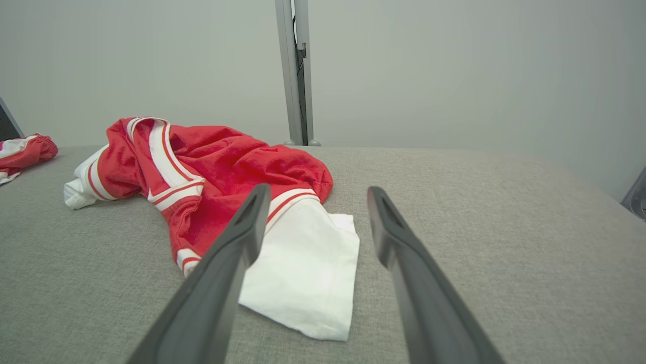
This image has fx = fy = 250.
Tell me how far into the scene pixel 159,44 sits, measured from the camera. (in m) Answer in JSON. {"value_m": 0.64}
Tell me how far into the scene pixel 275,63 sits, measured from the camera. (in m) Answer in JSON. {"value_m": 0.64}
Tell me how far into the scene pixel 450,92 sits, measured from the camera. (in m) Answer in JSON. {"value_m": 0.63}
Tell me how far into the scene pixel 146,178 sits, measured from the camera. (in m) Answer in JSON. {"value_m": 0.26}
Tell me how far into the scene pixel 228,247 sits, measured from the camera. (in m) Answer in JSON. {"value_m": 0.07}
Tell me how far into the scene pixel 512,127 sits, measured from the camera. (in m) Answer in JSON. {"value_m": 0.65}
